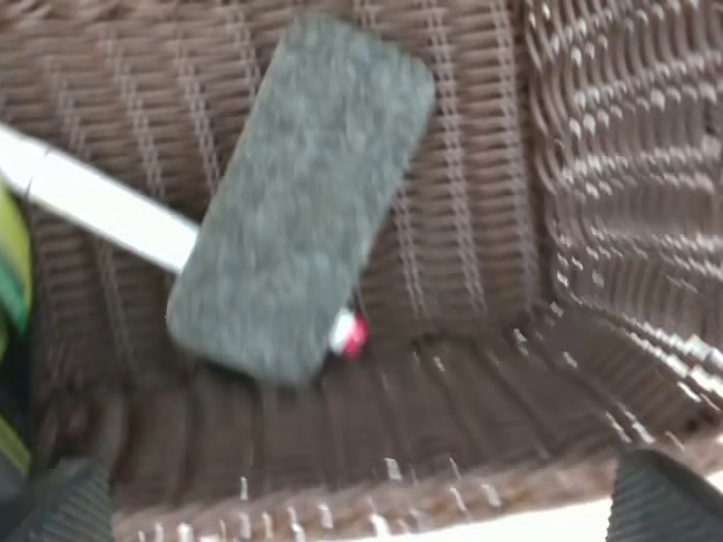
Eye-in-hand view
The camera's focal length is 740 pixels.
**Question:** alignment move for the black eraser block at <302, 197>? Use cm.
**Answer:** About 1.4 cm left and 1.6 cm up.

**Question:** Question for the scene: gripper goes 7 cm ahead in its facing direction — is the white marker at <103, 202> still beyond it? (Y/N)
**Answer:** Y

**Question:** How far does the hand have to reach forward to get level with the black eraser block at <302, 197>? Use cm.
**Answer:** Something like 11.7 cm.

**Question:** Does the end effector need a leftward or rightward shift to align with the white marker at <103, 202>?
**Answer:** From what I can see, left.

